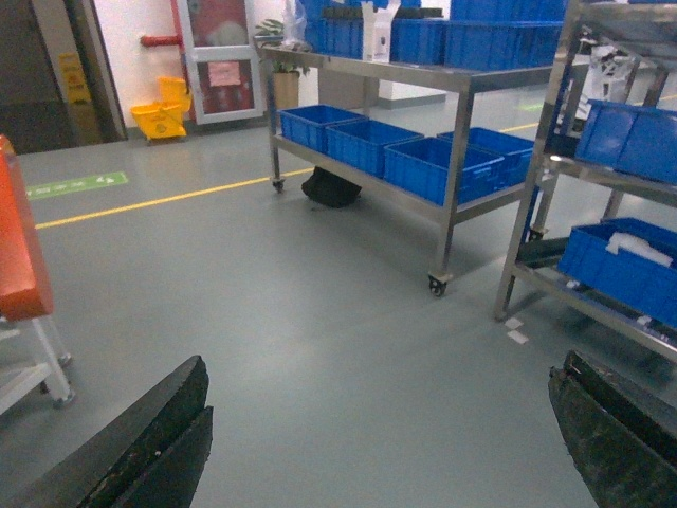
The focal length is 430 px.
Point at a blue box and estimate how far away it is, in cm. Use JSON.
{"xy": [628, 138], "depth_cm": 121.8}
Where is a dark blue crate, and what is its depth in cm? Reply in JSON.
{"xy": [355, 143], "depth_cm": 210.2}
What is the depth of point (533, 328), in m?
1.70
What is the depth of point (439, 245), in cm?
177.1
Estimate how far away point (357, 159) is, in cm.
213.9
